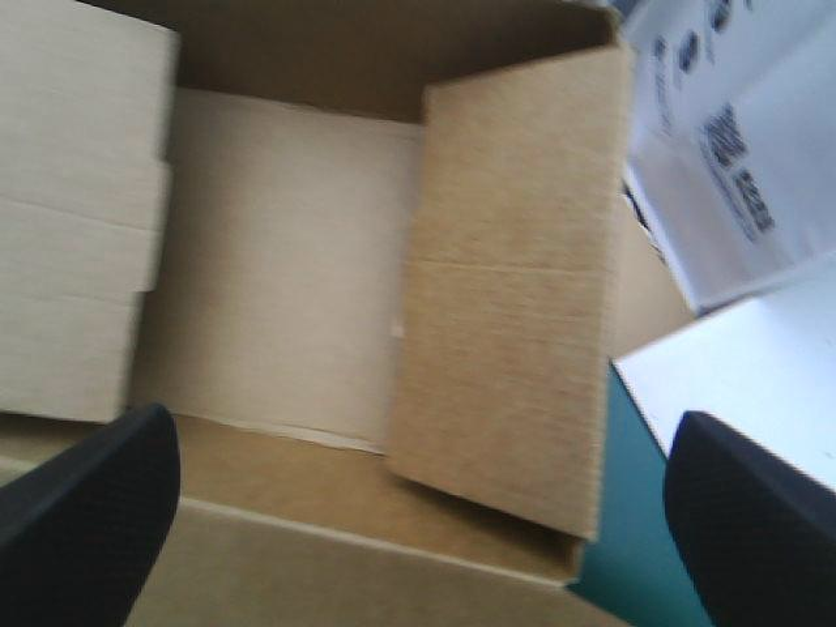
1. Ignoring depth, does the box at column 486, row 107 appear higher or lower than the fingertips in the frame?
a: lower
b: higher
b
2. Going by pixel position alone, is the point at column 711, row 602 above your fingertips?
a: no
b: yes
a
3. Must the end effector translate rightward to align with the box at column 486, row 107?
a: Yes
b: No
a
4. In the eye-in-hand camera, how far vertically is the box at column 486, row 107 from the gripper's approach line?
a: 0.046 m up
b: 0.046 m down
a
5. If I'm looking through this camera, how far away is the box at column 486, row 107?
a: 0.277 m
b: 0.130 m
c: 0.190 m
a
